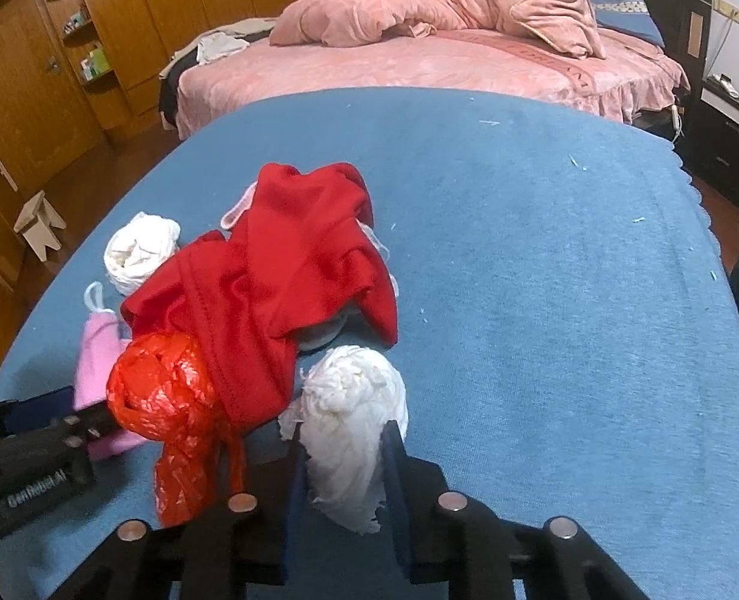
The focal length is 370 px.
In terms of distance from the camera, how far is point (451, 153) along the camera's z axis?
28.8cm

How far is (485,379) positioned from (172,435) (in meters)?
0.14

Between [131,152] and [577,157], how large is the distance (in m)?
2.63

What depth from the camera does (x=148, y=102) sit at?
2201 millimetres

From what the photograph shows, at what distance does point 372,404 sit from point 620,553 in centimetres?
12.4

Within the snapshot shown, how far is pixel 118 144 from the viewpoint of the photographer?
225.5 cm

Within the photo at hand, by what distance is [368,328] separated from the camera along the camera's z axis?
0.18 m

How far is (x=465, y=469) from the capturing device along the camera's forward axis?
5.25 inches

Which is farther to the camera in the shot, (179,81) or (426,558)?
(179,81)

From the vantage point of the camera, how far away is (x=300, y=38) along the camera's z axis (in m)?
0.94

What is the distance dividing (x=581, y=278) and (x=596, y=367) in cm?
5.8

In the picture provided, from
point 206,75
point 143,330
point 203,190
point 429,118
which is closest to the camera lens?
point 143,330

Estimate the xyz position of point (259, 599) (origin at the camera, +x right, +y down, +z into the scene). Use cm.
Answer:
(-4.2, 11.6, 10.4)

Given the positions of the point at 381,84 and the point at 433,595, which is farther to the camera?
the point at 381,84

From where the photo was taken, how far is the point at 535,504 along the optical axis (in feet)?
0.39

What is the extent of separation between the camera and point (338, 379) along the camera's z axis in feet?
0.37

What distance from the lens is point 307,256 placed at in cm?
13.8

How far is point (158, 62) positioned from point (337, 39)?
224.5 centimetres

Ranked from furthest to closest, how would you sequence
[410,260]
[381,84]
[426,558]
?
[381,84], [410,260], [426,558]

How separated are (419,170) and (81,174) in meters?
2.96

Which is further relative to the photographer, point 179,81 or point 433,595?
point 179,81

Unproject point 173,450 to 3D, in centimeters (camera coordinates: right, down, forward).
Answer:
(-7.7, 5.8, 12.2)

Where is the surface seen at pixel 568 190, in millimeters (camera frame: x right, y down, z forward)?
(151, -87, 244)
